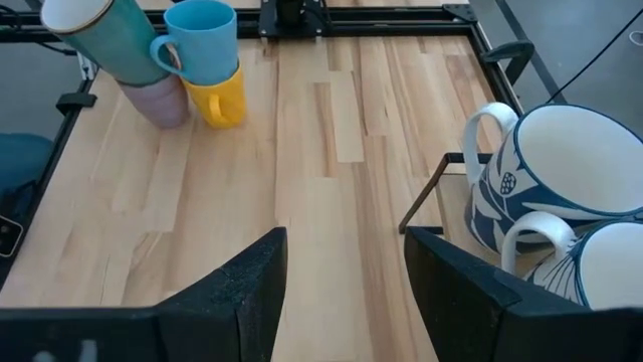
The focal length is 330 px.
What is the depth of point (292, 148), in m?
0.515
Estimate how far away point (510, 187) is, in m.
0.211
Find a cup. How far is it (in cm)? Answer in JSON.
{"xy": [159, 100], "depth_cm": 46.8}
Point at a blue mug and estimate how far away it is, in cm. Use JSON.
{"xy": [199, 19], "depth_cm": 44.6}
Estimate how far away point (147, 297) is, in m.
0.396
